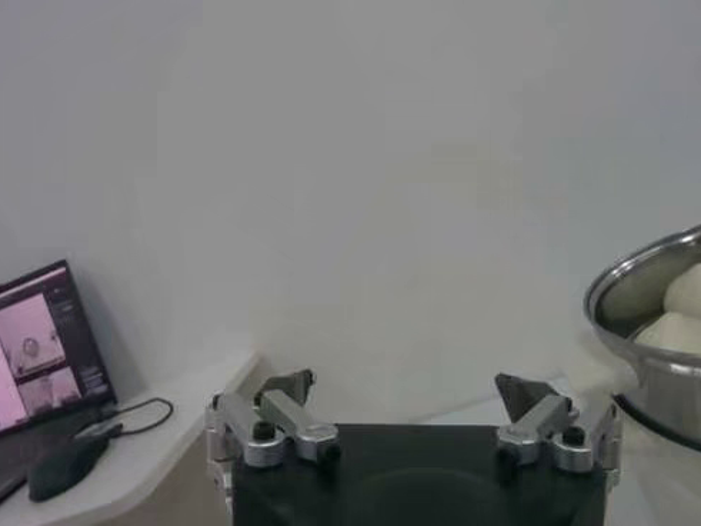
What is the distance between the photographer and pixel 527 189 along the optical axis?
663 mm

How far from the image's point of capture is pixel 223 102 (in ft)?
2.363

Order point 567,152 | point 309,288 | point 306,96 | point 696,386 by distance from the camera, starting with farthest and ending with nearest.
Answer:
point 309,288 > point 306,96 > point 567,152 > point 696,386

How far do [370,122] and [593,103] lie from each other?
1.024ft

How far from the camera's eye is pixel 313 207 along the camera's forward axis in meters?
0.727

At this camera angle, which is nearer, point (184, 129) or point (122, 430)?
point (122, 430)

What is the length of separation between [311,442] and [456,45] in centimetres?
63.1

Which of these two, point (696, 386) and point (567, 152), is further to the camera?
point (567, 152)

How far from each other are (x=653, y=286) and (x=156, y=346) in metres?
0.744

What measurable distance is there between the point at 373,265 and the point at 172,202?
334 mm

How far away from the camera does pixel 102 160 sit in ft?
2.530

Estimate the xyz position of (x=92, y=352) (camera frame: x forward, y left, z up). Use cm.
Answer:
(79.1, 41.7, -14.5)

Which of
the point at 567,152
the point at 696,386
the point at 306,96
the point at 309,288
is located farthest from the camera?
the point at 309,288

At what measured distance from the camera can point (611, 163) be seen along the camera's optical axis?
0.631 m

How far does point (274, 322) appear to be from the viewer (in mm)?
775

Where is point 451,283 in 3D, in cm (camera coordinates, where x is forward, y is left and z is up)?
(71.1, -15.7, -3.2)

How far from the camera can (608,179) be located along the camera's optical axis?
63.6cm

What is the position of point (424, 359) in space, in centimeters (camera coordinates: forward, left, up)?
(74.2, -12.0, -15.3)

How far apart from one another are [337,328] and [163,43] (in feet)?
1.650

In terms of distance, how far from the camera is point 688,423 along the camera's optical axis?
28.9cm

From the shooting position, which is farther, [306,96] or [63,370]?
[63,370]

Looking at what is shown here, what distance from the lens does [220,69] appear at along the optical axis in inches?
28.03

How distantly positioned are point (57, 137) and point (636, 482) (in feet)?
3.042
